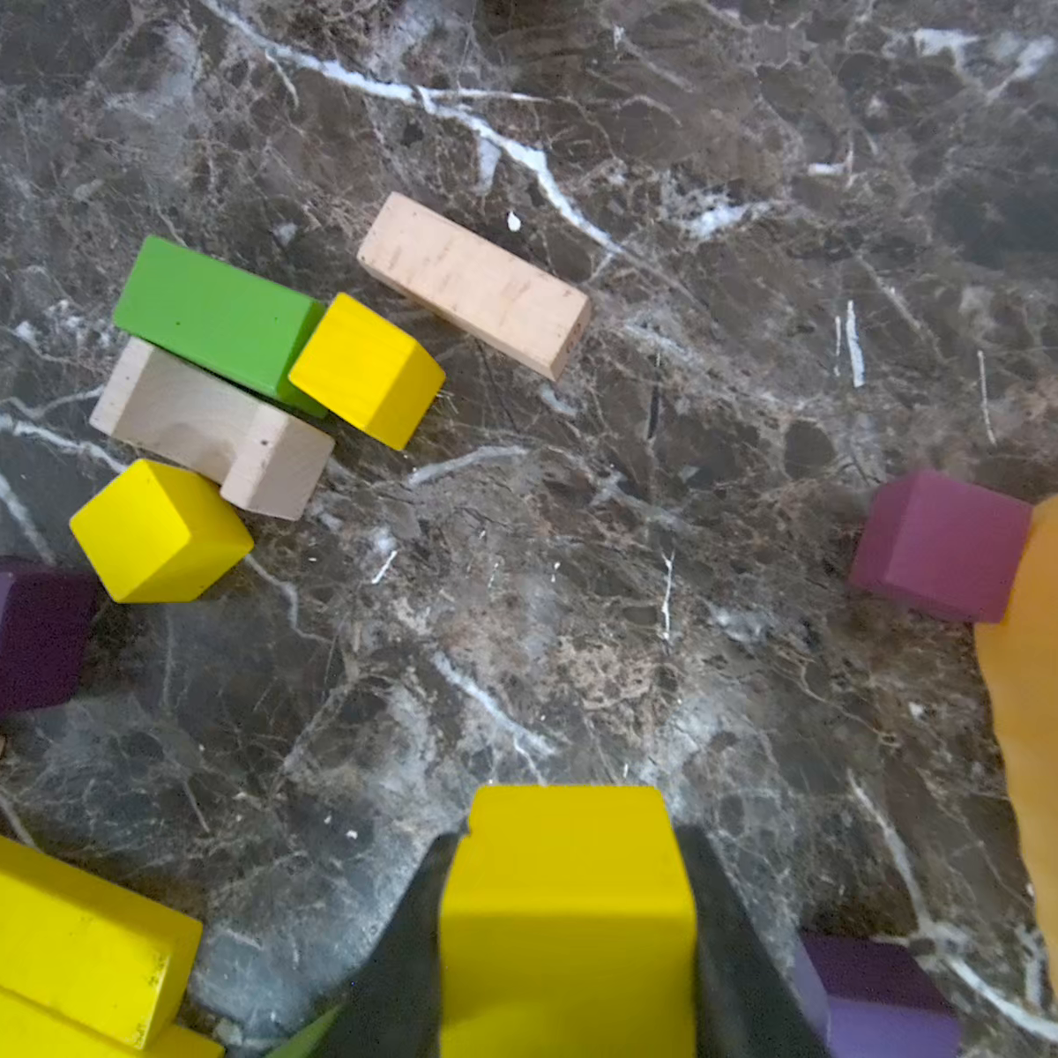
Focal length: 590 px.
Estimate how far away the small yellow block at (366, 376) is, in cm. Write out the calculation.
Actual size ≈ 3.0 cm
Endpoints: (341, 416), (398, 327)
Size in pixels = sqrt((398 - 341)^2 + (416 - 327)^2) = 106 px
Depth = focal length * actual size / size in pixels = 590 * 3.0 / 106 = 16.7 cm
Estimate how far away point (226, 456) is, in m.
0.197
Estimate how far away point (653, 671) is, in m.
0.186
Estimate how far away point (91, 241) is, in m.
0.222
